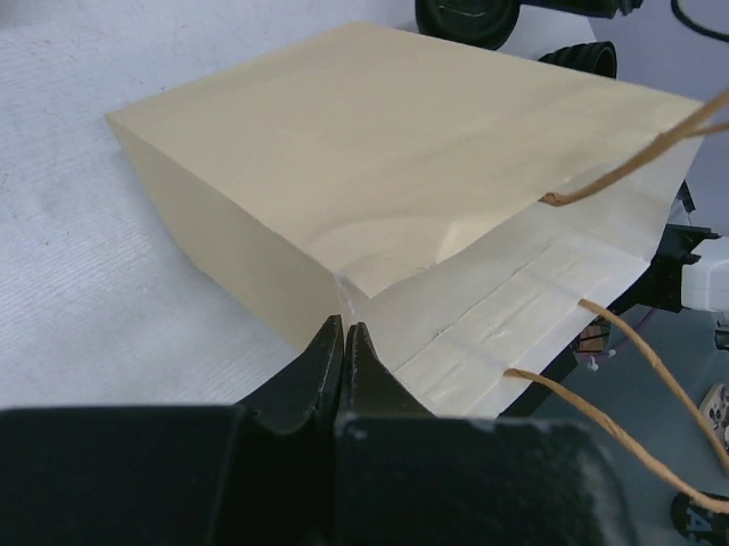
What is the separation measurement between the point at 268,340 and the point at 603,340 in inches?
17.30

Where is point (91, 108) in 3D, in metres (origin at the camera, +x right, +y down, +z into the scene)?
(-0.205, -0.129, 0.336)

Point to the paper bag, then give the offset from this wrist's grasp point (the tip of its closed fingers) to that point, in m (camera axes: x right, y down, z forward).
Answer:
[399, 171], offset (0.019, -0.057, 0.018)

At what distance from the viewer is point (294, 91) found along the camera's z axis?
10.11 inches

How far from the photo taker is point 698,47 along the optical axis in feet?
1.923

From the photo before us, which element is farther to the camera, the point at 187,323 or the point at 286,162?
the point at 187,323

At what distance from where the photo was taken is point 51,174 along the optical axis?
12.69 inches

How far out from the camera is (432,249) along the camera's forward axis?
126mm

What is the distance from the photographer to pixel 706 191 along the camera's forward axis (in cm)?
66.8

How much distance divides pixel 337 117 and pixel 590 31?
1.882 ft

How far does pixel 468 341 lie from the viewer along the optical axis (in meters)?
0.268

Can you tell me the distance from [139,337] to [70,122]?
168mm

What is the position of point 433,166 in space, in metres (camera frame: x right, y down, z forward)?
(0.026, -0.041, 0.167)

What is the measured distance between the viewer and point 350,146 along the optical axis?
18.9 cm

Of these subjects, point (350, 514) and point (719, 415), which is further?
point (719, 415)

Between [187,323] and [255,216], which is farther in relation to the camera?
[187,323]

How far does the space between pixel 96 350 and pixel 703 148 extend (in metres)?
0.800

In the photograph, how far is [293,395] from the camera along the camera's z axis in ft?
0.275
